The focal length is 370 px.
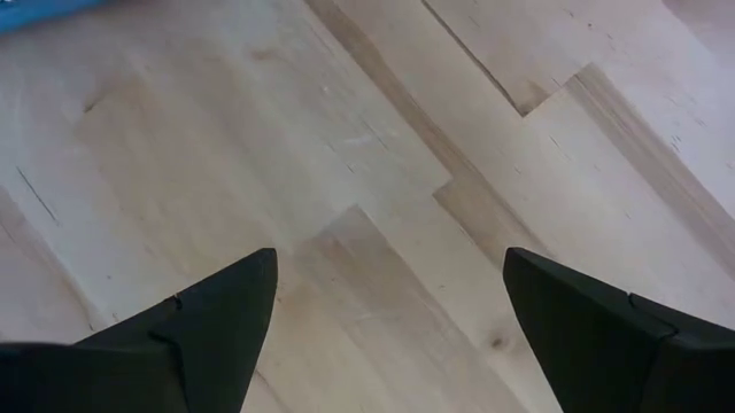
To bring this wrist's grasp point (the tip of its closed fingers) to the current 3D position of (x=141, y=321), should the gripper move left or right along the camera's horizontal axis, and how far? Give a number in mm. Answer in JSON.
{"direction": "left", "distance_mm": 49}

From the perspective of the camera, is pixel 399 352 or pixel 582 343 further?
pixel 399 352

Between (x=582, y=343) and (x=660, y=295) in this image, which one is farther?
(x=660, y=295)

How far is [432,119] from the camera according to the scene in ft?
0.59

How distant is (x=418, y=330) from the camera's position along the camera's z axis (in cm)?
17.9

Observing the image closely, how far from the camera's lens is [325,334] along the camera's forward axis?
0.592 feet

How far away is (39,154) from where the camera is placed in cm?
18.7

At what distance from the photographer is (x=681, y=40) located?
177 millimetres

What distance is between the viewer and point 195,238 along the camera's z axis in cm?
18.4

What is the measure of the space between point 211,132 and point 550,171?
0.17 meters

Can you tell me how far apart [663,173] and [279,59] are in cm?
19.4

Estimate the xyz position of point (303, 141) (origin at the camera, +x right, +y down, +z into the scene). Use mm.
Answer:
(-31, -32, 183)

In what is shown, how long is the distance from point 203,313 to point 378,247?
0.12 m

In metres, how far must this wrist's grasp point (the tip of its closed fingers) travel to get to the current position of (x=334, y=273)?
0.08

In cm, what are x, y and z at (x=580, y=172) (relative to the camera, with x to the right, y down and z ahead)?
(10.3, -1.7, 17.8)

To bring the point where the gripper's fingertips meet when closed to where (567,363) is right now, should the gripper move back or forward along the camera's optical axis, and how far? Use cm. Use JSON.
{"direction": "back", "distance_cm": 2.9}

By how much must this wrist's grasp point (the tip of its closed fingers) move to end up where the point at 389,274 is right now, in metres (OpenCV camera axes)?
(0.000, 0.014, 0.071)

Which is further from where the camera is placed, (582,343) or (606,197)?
(606,197)

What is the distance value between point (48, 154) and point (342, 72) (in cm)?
15.5

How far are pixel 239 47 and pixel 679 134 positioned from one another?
0.717 ft

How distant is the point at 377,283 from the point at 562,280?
0.11 m

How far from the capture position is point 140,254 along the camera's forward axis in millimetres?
184

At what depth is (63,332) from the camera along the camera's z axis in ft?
0.60

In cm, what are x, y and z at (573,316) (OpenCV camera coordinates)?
(4.3, 2.3, 7.8)

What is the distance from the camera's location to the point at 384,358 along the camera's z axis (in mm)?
179
